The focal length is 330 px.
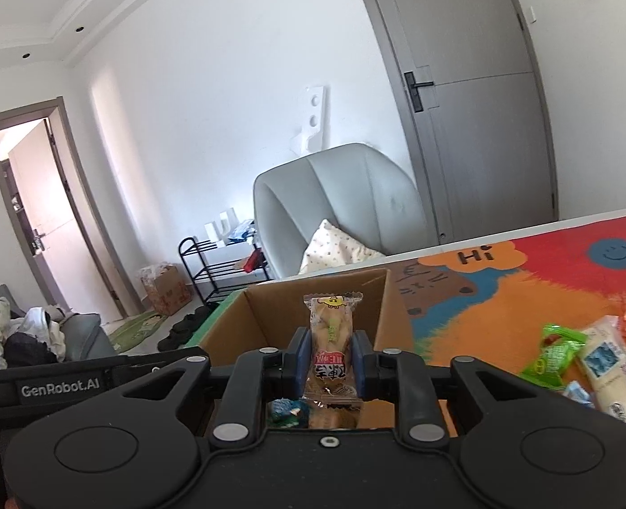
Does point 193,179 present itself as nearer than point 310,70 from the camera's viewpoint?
No

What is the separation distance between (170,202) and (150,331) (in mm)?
968

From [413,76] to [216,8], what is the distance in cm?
131.6

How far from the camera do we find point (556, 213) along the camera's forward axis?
5.423 feet

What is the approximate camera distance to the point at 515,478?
0.038 m

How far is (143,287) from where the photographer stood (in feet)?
8.632

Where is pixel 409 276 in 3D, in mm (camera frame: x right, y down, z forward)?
(139, 31, 468)

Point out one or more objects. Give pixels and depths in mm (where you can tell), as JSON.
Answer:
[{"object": "grey armchair", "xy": [346, 202], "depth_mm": 956}, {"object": "clear-wrapped pastry packet", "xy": [331, 345]}, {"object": "cardboard box", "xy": [391, 313]}, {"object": "colourful table mat", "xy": [499, 300], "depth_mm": 345}]

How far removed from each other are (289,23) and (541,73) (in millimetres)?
1468

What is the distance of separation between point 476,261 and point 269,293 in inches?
11.74

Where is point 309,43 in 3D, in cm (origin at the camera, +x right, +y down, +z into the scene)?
(-3.3, -119.9, 163.7)

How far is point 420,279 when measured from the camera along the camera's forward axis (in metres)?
0.451

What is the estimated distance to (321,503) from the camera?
4.0 centimetres

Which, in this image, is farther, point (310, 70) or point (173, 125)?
point (173, 125)

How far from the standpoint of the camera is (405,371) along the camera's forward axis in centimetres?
8.5

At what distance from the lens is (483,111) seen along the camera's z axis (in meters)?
1.564

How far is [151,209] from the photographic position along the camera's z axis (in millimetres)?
2413

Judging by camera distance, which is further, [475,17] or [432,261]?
[475,17]
